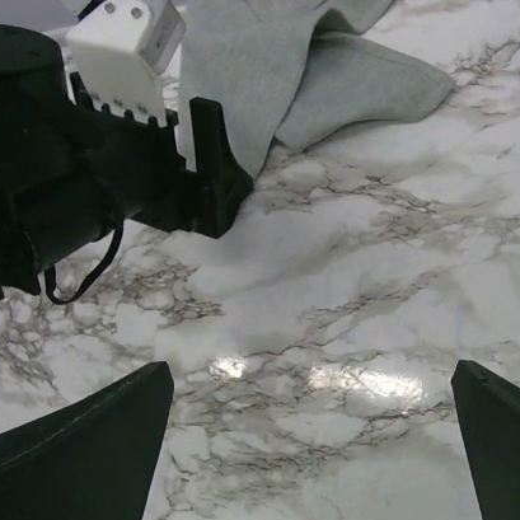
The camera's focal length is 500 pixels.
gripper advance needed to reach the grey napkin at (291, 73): 0.38 m
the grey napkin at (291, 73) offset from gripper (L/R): left by 0.03 m
